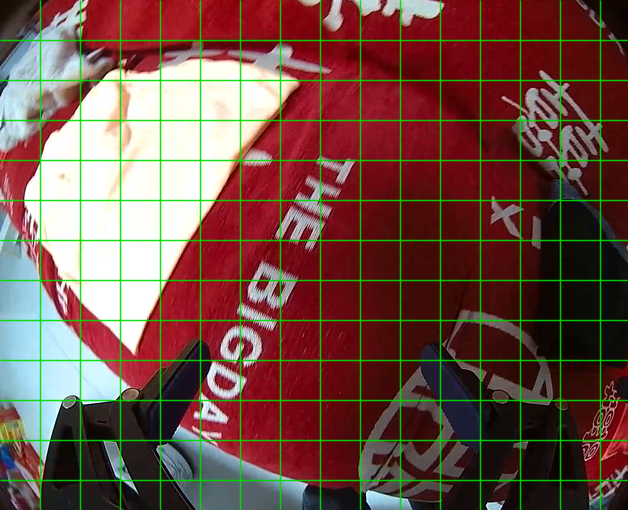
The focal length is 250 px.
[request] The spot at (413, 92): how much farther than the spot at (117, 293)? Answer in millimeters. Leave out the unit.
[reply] 86
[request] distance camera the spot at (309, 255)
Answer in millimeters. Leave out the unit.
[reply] 226
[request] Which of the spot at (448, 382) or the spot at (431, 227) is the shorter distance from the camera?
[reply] spot at (448, 382)
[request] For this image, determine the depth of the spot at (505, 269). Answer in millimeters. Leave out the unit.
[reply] 240
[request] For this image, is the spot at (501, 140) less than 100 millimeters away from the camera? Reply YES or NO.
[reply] NO
